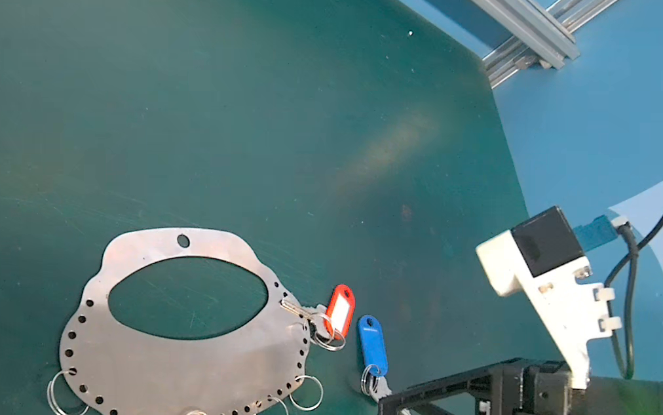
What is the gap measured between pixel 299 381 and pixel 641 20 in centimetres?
64.3

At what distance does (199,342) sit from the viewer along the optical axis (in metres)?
0.24

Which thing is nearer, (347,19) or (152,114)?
(152,114)

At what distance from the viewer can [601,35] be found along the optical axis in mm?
722

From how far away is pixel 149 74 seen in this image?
30.4cm

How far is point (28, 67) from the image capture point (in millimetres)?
244

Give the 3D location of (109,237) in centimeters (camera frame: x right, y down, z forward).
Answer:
(-12.6, 1.5, 23.3)

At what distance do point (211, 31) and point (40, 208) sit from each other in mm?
205

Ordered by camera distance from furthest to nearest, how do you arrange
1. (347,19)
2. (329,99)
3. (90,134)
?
(347,19)
(329,99)
(90,134)

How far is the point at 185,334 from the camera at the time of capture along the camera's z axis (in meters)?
0.24

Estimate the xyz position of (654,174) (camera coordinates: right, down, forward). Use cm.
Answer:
(37.7, -2.4, 64.4)

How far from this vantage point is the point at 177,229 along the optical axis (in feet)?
0.88

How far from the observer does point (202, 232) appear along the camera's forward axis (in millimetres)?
280

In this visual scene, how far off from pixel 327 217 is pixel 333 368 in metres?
0.12

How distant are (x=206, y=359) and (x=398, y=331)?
0.19 metres

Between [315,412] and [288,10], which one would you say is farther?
[288,10]

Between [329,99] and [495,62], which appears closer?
[329,99]

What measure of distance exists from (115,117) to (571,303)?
10.86 inches

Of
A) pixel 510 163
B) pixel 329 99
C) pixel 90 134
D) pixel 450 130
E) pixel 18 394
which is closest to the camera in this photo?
pixel 18 394

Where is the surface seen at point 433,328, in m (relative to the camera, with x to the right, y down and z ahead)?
(0.091, 0.107, 0.418)

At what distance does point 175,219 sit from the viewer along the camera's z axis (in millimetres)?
269

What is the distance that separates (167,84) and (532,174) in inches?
22.62

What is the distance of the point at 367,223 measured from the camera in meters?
0.41
